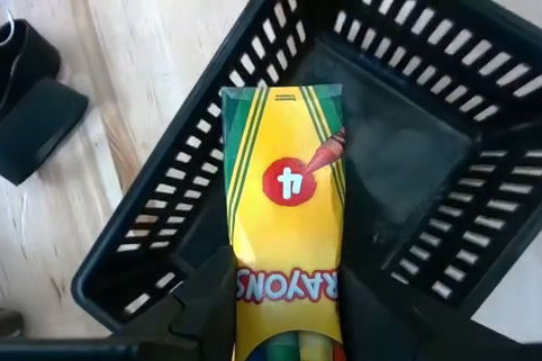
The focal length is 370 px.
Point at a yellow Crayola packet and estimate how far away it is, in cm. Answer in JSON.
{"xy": [281, 119], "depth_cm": 10.6}
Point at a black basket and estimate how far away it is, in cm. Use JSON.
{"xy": [473, 97], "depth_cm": 13.9}
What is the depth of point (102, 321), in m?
0.128
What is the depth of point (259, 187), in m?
0.096
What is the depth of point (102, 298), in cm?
13.2
